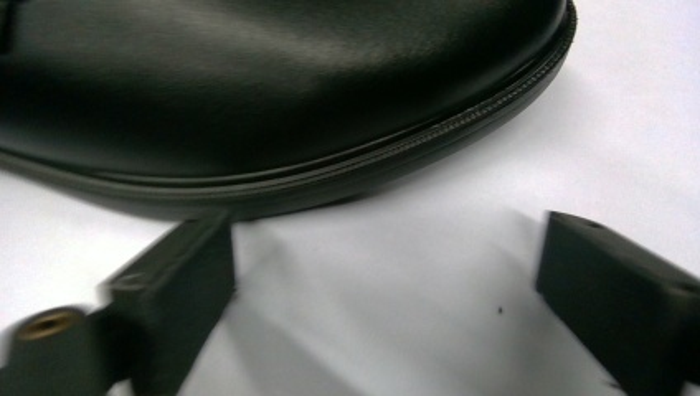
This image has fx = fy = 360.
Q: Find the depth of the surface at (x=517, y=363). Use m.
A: 0.095 m.
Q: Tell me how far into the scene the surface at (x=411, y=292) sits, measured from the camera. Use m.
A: 0.103 m.
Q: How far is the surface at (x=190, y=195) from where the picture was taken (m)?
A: 0.096 m.
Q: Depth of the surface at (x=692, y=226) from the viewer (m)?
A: 0.112 m.
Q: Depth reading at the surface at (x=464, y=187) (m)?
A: 0.119 m.
